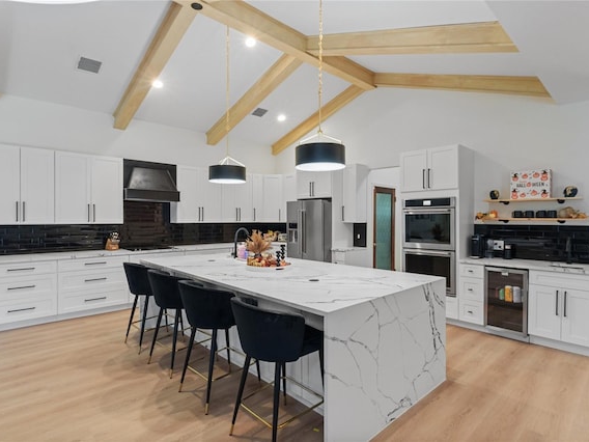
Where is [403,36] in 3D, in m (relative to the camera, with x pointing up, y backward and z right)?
(2.00, -3.82, 1.19)

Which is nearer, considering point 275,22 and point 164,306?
point 164,306

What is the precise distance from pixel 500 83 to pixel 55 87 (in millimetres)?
5832

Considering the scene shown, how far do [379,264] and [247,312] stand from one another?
5113mm

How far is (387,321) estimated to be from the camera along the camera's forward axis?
2447 mm

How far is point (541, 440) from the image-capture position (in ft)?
7.54

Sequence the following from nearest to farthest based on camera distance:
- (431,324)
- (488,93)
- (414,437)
(414,437), (431,324), (488,93)

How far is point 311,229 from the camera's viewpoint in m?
6.24

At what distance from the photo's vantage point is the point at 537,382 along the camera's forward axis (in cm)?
306

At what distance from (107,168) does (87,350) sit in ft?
9.11

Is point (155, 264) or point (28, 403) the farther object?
point (155, 264)

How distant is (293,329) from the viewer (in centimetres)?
209

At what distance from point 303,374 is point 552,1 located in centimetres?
300

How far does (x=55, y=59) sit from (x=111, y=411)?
4108mm

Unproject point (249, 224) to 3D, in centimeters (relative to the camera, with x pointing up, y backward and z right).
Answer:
(-8, -762, -98)

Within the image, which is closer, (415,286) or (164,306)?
(415,286)

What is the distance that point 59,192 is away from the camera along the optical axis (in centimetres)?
490

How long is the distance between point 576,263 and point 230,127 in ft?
18.0

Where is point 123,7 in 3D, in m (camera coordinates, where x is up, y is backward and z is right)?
(2.28, -3.77, -1.83)

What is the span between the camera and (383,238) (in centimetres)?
695

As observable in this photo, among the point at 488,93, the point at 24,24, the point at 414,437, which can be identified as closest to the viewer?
the point at 414,437

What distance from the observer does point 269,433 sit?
7.75 ft

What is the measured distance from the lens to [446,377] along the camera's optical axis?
3.15 m
